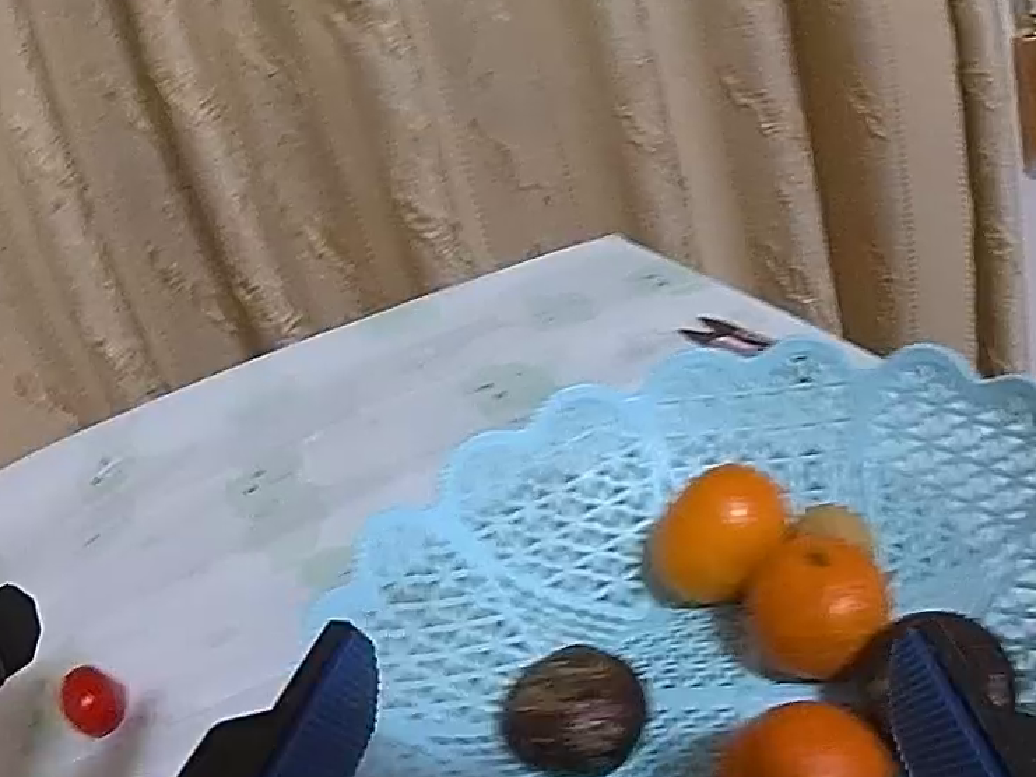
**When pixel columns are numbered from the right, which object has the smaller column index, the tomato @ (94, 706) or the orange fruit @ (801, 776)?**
the orange fruit

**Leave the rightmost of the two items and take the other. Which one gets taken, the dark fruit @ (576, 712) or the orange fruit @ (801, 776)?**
the dark fruit

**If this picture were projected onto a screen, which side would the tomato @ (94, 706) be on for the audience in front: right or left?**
left

